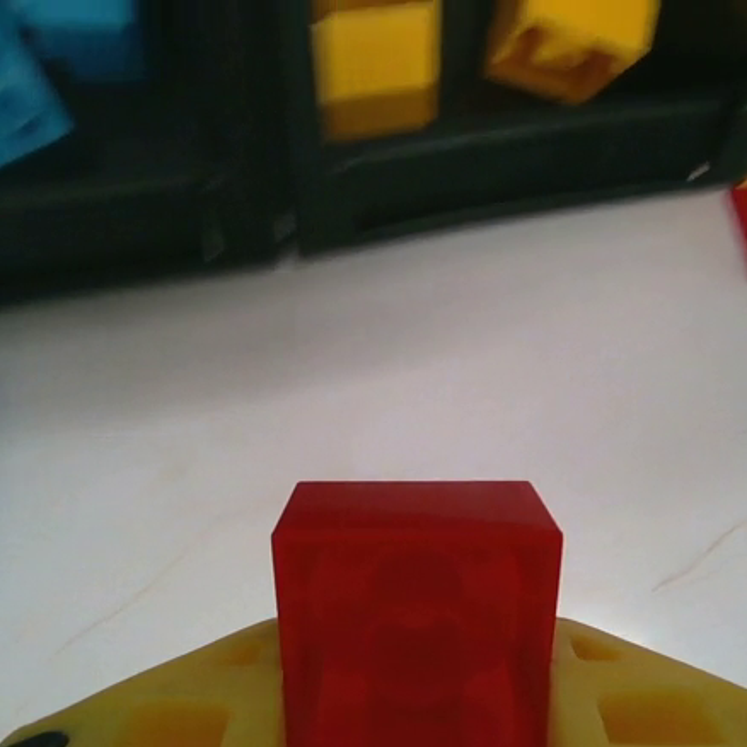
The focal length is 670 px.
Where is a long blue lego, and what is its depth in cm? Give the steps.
Location: (89, 34)
Edge pixels: (33, 40), (142, 40)
Apparent size = 142 − 33 = 109 px
True size ≈ 2.3 cm
Depth = focal length × true size / apparent size = 670 × 2.3 / 109 = 14.1 cm
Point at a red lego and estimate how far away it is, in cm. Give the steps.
Location: (418, 587)
Edge pixels: (282, 650), (551, 650)
Apparent size = 551 − 282 = 269 px
True size ≈ 2.9 cm
Depth = focal length × true size / apparent size = 670 × 2.9 / 269 = 7.2 cm
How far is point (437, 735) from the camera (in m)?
0.074
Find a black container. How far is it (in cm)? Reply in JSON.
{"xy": [684, 120], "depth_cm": 15.4}
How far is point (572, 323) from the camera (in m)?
0.198
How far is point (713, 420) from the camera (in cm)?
20.8
